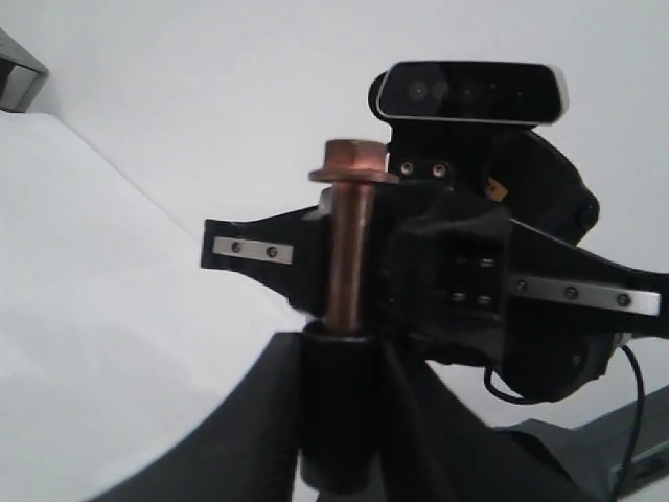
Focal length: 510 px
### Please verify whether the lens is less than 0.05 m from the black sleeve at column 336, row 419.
No

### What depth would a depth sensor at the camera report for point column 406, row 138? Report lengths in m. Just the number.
0.198

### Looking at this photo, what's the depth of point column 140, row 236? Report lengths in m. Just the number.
0.651

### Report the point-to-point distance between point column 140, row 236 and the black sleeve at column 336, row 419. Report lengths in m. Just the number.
0.599

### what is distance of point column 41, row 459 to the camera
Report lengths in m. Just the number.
0.298

